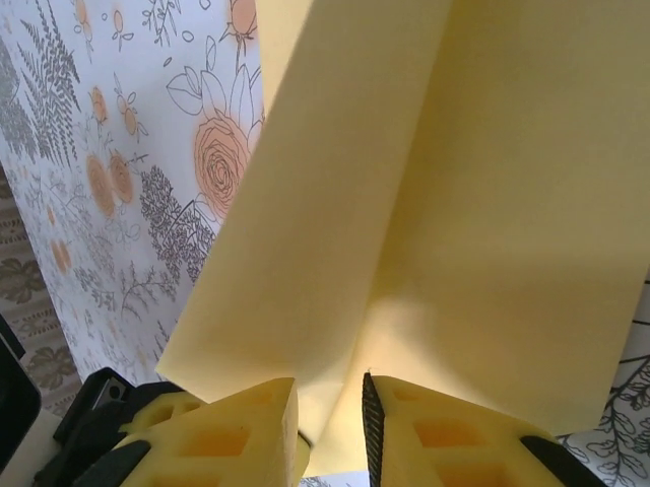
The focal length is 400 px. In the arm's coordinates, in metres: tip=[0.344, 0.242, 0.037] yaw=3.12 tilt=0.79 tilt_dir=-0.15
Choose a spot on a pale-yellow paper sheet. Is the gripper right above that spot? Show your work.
Pale-yellow paper sheet: pixel (509, 149)
Going straight down, the gripper lands at: (391, 352)
Error right in the picture ≈ 0.024 m
Error up in the picture ≈ 0.056 m
Picture right, in the arm's axes = (cos(yaw), sin(yaw)) = (cos(3.12), sin(3.12)) = (-1.000, 0.022)
Picture up, in the arm's axes = (-sin(yaw), cos(yaw)) = (-0.022, -1.000)
Move = error right * picture right + error up * picture up = 0.024 * (-1.000, 0.022) + 0.056 * (-0.022, -1.000) = (-0.025, -0.055) m
New position = tip + move = (0.344, 0.242) + (-0.025, -0.055) = (0.319, 0.187) m
Length of the move = sqrt((-0.025)^2 + (-0.055)^2) = 0.060 m
Lined up (within 0.02 m)? 0.060 >= 0.02, so no
